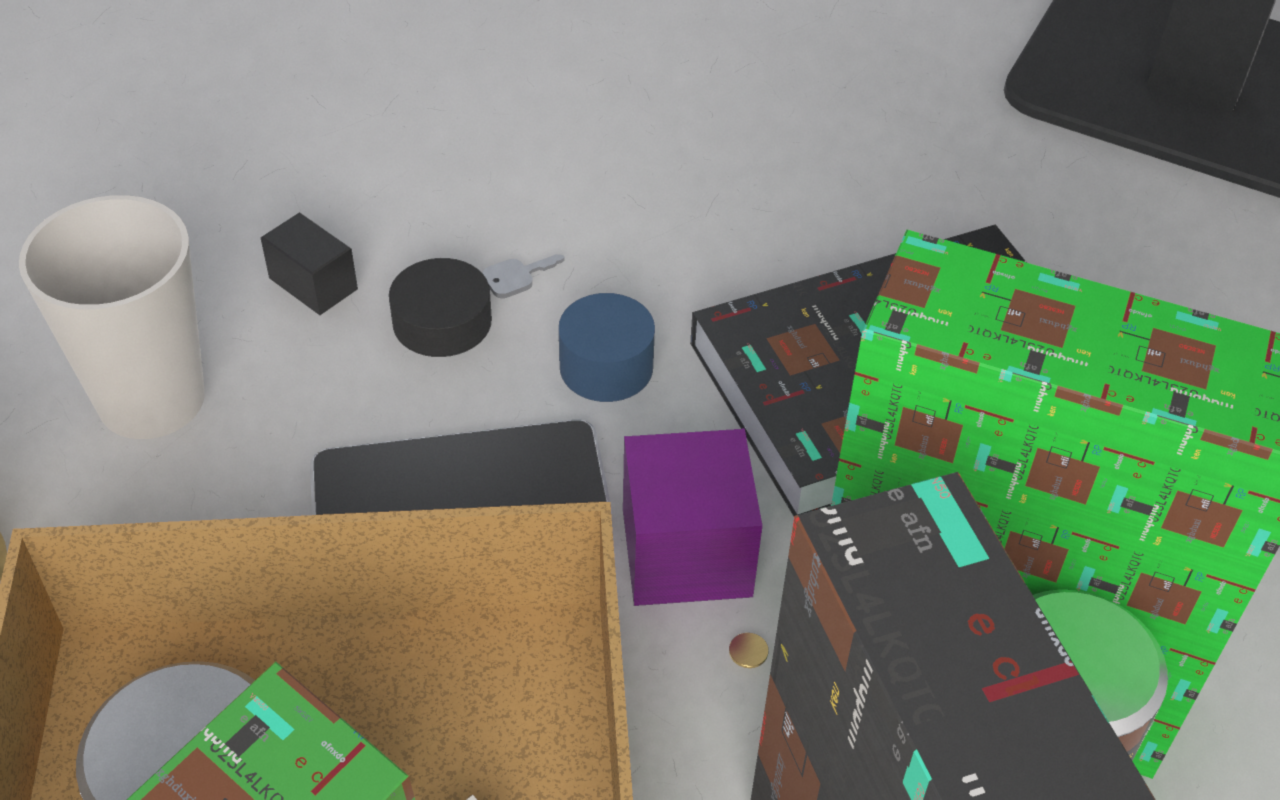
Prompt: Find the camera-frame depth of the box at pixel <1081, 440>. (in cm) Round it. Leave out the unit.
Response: 58

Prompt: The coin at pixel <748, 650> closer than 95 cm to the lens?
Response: Yes.

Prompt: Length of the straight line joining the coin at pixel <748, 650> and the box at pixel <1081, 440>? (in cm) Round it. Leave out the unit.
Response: 23

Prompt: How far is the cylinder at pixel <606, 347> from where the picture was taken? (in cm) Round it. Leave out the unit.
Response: 83

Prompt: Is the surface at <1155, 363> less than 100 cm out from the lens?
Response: Yes.

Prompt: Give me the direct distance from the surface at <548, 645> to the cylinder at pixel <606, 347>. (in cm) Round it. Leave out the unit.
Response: 17

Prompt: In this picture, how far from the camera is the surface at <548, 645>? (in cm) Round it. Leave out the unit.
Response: 75

